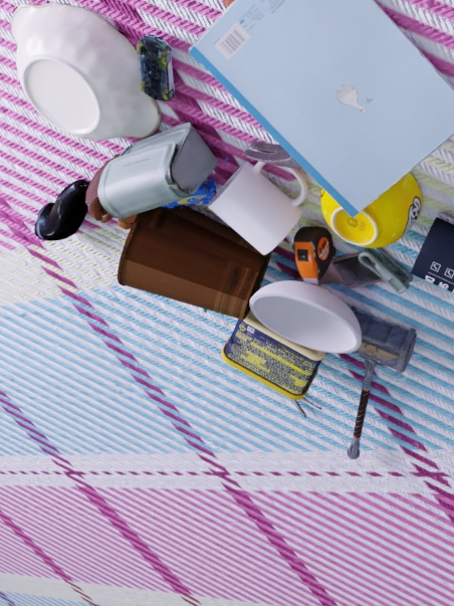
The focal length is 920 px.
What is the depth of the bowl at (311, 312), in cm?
116.2
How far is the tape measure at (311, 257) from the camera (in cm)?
114.5
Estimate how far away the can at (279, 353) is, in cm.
128.9
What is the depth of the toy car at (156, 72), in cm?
106.6
